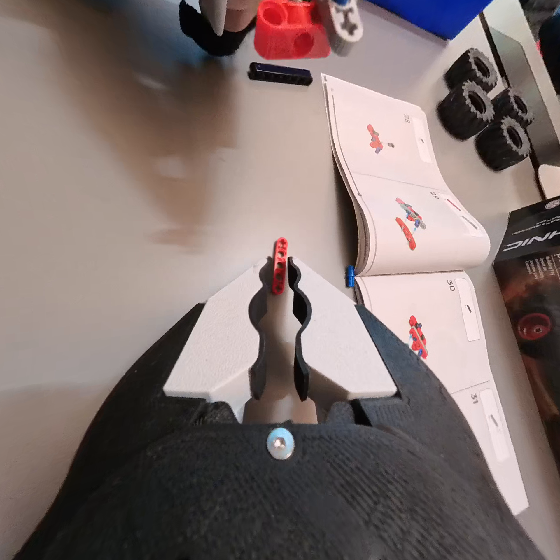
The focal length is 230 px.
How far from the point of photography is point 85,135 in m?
0.133

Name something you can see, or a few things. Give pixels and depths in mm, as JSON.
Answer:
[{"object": "thin red beam", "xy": [279, 266], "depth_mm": 156}, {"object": "loose blue pin", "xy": [350, 275], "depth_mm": 172}, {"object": "black beam", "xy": [280, 74], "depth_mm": 187}, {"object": "open instruction booklet", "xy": [409, 181], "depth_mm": 215}]

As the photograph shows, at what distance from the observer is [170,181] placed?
0.145m

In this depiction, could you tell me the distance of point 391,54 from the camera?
0.857 ft

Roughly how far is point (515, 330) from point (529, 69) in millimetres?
479

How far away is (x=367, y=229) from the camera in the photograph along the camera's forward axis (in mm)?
161

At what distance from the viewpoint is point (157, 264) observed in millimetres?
132

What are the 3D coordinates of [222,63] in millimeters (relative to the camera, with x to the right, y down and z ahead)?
(-44, -163, 177)

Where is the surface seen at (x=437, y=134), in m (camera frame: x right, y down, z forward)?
(0.174, -0.161, 0.259)

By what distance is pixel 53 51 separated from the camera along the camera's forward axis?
13.6 cm

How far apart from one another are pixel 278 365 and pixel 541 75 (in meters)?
0.673

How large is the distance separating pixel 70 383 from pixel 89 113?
5.81 inches

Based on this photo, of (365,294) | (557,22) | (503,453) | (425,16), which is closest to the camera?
(365,294)

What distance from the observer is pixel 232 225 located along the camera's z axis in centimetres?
15.3

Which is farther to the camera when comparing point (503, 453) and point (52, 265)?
point (503, 453)

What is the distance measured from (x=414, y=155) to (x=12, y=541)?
1.179 ft

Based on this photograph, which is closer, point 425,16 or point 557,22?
point 425,16

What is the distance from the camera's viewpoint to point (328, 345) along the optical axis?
77 millimetres
